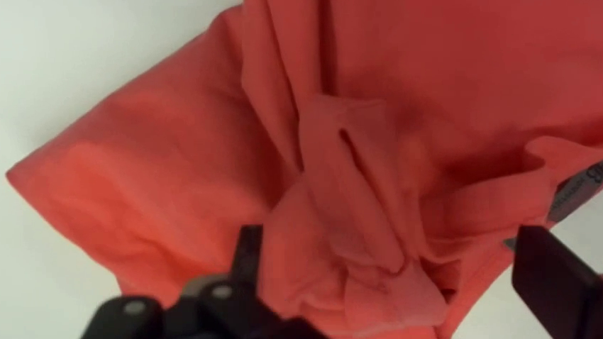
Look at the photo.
nearest to cam (the grey label at (583, 189)|point (397, 177)): point (397, 177)
point (596, 228) depth (from camera) (mm): 273
further back: point (524, 58) or point (70, 34): point (70, 34)
point (465, 136) distance from lens (mm): 221
the grey label at (583, 189) → point (465, 136) length (mm): 60
camera depth of point (72, 178) (mm): 227
